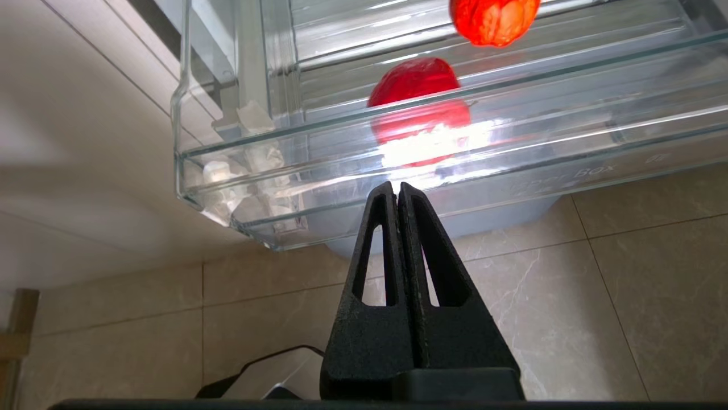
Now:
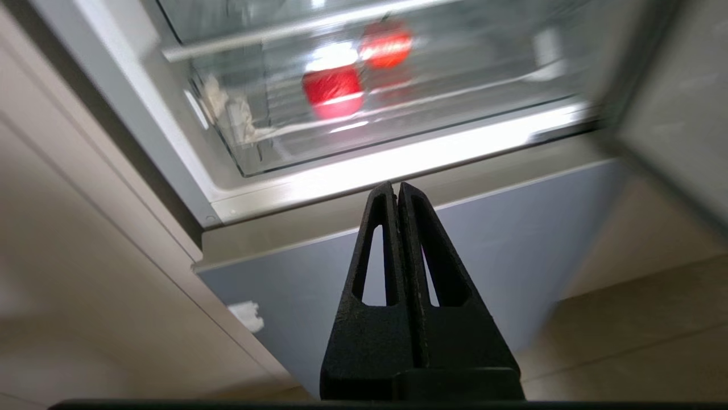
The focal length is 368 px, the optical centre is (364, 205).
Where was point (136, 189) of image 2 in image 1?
[144, 41]
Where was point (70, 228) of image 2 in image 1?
[84, 84]
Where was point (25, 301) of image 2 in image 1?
[63, 156]
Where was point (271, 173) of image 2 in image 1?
[292, 25]
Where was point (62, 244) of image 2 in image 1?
[81, 101]
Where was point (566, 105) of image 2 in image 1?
out of view
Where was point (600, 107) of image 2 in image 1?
out of view
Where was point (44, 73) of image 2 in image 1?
out of view
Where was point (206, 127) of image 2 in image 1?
out of view
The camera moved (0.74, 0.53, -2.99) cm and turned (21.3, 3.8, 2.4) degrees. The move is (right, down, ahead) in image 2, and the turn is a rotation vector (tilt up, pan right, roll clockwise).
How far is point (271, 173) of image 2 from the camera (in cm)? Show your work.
Same point in image 1: (292, 25)
Lens distortion: small
Corrected for the turn = (292, 25) rotated by (-21.3, -3.8, -2.4) degrees = (270, 176)
Disparity in y = 176 − 173 = 3 px, too small to triangulate
Estimated depth ≈ 48.4 cm
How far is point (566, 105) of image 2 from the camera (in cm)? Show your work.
Same point in image 1: out of view, so can't triangulate
Estimated depth ≈ 51.2 cm
